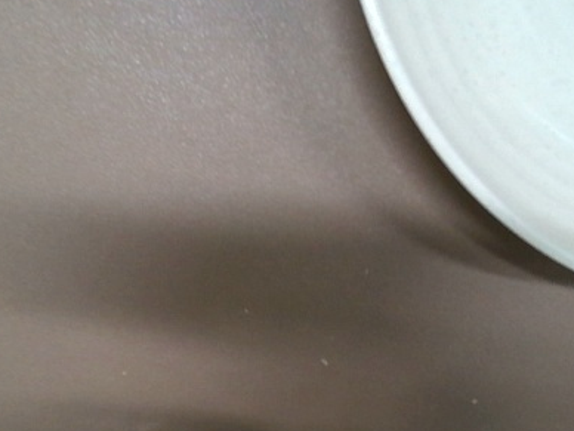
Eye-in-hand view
Question: How far is pixel (261, 419) from where the picture was taken? Tell me briefly.
Answer: Pixel (261, 419) is at a depth of 0.157 m.

Question: What's the 3D distance pixel (12, 314) to pixel (423, 314)? Tell me briefly.
Answer: The direct distance between pixel (12, 314) and pixel (423, 314) works out to 0.112 m.

Question: Measure pixel (210, 145) to pixel (101, 391), straight line. Tell me briefly.
Answer: The actual distance between pixel (210, 145) and pixel (101, 391) is close to 0.074 m.

Question: Based on this photo, what's the distance between pixel (261, 419) and pixel (345, 403)? Tell me briefly.
Answer: In the real scene, pixel (261, 419) and pixel (345, 403) are separated by 0.024 m, point to point.

